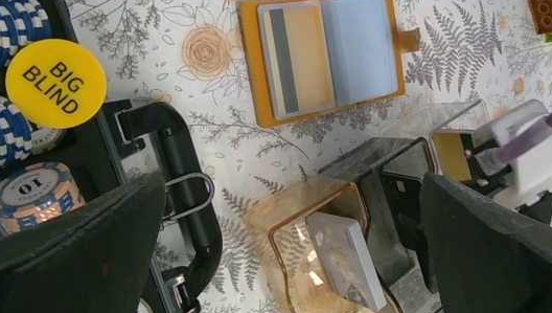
depth diff the spot at (399, 121) - the spot at (357, 177): 9.9 centimetres
real distance the spot at (464, 69) to the spot at (212, 4): 29.1 centimetres
front-most of the spot at (135, 77), the spot at (464, 69): the spot at (135, 77)
measured depth of the spot at (509, 181): 25.7 centimetres
the spot at (316, 107) distance from viewpoint: 38.9 centimetres
